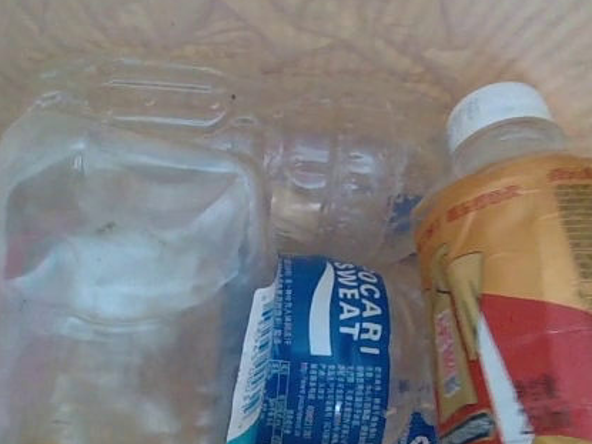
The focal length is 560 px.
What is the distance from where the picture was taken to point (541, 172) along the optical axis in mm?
133

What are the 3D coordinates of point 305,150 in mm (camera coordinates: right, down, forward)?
(3, -23, 186)

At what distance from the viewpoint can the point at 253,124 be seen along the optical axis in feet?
0.60

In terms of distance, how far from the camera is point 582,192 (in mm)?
130

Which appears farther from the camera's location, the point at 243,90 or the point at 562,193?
the point at 243,90

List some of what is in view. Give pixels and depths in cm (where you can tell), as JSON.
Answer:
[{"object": "Pocari Sweat bottle", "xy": [327, 383]}, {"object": "crushed clear bottle", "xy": [111, 281]}, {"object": "white cap", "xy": [499, 109], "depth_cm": 15.6}]

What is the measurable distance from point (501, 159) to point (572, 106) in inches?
1.38

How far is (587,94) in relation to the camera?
0.15m

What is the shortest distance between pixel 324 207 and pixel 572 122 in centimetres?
7.9

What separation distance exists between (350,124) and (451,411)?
98 mm

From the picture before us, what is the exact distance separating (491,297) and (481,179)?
0.03 m

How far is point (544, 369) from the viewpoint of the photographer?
10.9 centimetres

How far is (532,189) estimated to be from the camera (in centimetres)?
13.2

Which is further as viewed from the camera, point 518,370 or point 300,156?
point 300,156

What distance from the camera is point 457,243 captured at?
136mm

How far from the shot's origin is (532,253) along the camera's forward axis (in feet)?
0.41

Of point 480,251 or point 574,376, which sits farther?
point 480,251

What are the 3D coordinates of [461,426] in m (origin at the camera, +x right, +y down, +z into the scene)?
(0.036, 0.044, 0.118)
